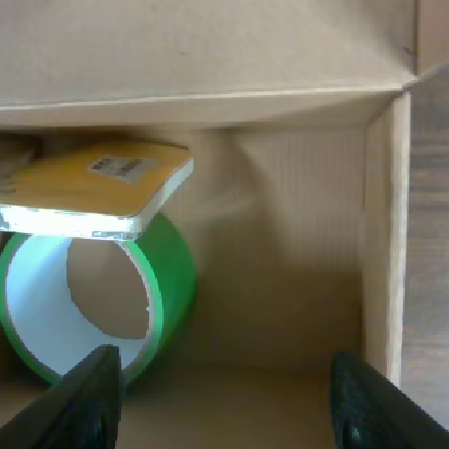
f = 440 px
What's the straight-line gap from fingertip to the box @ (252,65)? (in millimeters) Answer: approximately 81 millimeters
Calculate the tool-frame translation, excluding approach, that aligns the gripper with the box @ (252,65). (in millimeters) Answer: 7 millimeters right, then 56 millimeters up
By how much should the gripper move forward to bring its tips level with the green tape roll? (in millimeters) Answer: approximately 107 millimeters
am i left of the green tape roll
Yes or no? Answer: no
